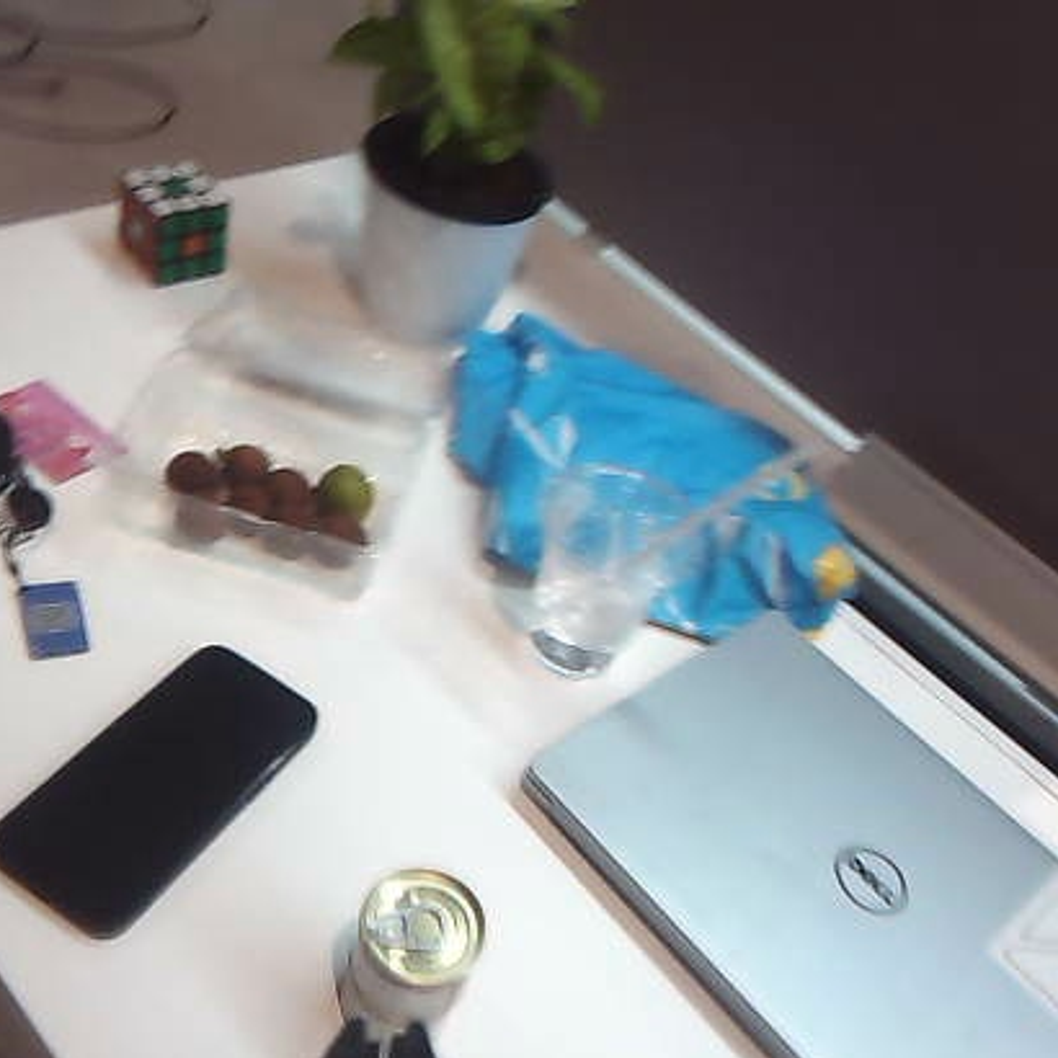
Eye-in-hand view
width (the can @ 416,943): 5.0 centimeters
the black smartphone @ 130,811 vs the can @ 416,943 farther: The black smartphone
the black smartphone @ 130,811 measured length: 16.2 centimeters
